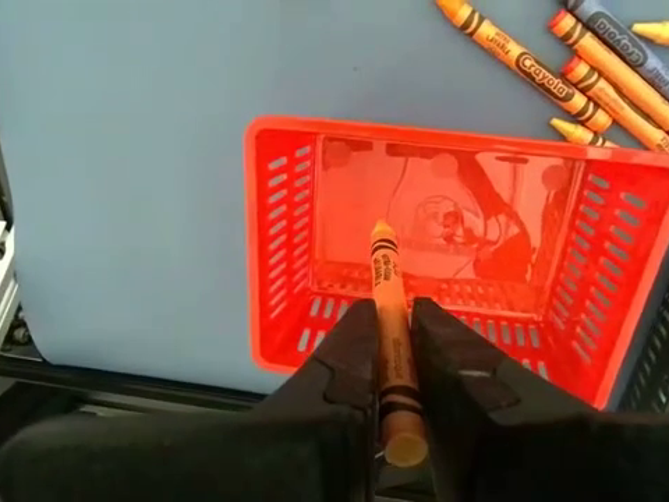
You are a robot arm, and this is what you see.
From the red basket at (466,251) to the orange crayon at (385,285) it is 0.124 m.
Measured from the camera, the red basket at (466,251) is 0.224 m away.
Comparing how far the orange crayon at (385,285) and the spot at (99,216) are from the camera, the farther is the spot at (99,216).
